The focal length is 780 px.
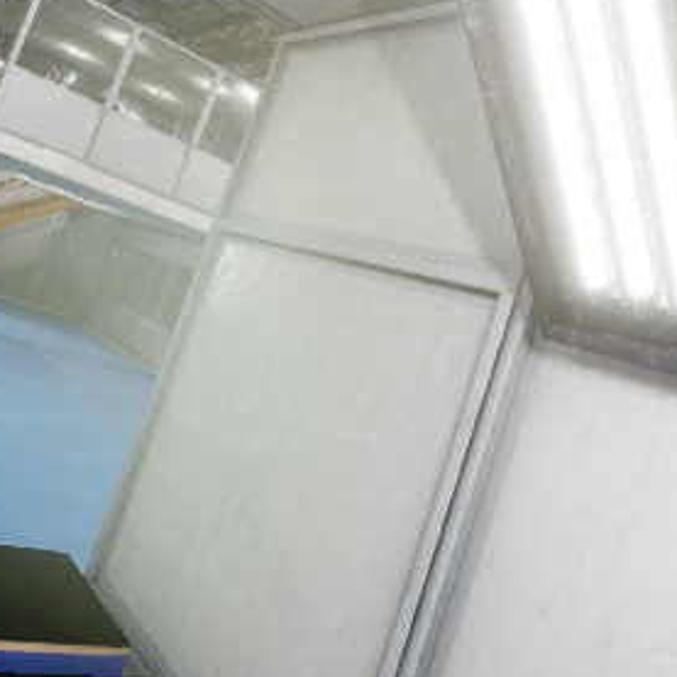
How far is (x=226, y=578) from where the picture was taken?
3.21 m

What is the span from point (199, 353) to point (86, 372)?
14.8 m

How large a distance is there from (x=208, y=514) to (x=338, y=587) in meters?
0.86

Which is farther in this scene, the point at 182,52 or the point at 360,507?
the point at 182,52

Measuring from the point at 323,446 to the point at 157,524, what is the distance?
3.77 ft

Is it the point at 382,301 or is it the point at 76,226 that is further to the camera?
the point at 76,226

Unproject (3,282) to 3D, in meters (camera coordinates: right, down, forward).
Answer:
(-11.42, -1.98, 25.70)

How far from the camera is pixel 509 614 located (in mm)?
2255

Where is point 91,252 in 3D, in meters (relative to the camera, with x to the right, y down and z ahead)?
(-8.92, -3.15, 27.27)

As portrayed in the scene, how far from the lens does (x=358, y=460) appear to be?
2815 millimetres

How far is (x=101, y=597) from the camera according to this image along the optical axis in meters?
3.81

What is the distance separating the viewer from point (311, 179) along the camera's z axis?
3462 mm

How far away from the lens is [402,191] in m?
2.98

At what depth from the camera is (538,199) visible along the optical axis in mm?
2011

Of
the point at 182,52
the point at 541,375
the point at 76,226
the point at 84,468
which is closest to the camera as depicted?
the point at 541,375

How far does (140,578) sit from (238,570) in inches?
29.5

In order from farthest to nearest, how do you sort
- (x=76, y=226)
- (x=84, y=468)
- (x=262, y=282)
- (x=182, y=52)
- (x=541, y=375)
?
(x=76, y=226), (x=182, y=52), (x=84, y=468), (x=262, y=282), (x=541, y=375)

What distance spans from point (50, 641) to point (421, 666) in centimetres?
142

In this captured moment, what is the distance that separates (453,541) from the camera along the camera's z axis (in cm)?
237

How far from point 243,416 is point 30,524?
216 inches

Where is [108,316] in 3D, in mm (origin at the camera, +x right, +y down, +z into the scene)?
(-7808, -846, 25953)

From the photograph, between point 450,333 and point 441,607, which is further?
point 450,333

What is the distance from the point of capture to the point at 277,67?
12.8ft
